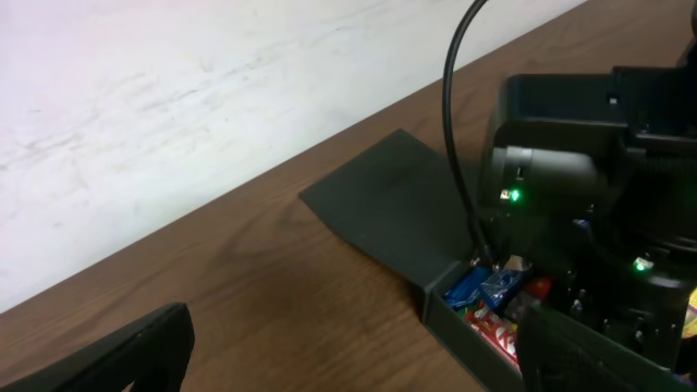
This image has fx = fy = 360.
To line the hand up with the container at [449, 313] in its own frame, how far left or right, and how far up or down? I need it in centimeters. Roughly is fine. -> right: 9 centimeters and down: 16 centimeters
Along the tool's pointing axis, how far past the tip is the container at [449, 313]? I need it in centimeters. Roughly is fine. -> about 17 centimeters
